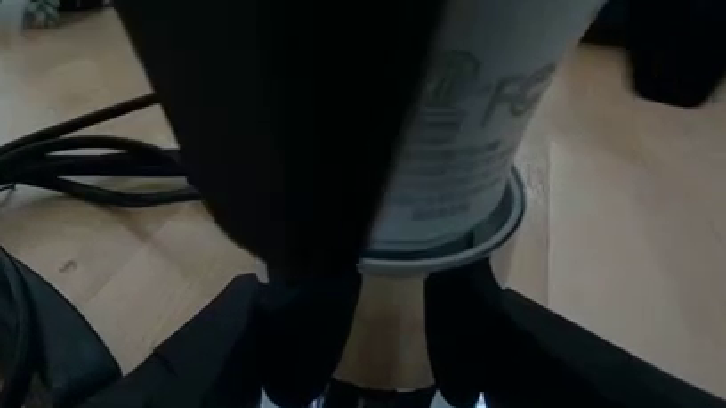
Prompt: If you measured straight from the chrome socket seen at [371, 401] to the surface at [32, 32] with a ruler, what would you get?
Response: 354 mm.

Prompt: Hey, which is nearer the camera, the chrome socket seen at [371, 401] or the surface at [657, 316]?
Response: The chrome socket seen at [371, 401].

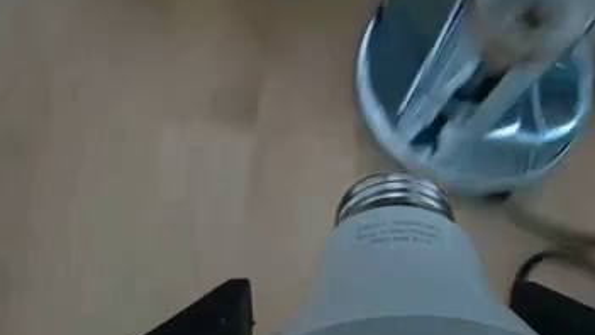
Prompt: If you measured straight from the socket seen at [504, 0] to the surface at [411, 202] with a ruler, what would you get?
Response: 104 mm.

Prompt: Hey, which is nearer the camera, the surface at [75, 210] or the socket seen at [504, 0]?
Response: The socket seen at [504, 0].

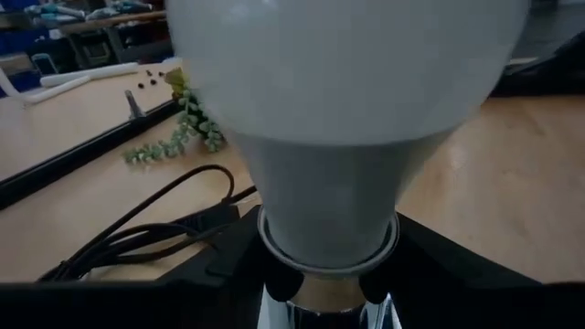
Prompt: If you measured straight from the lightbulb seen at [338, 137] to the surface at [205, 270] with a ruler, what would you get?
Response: 39 mm.

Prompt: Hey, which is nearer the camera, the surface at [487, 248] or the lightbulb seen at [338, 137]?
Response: The lightbulb seen at [338, 137].

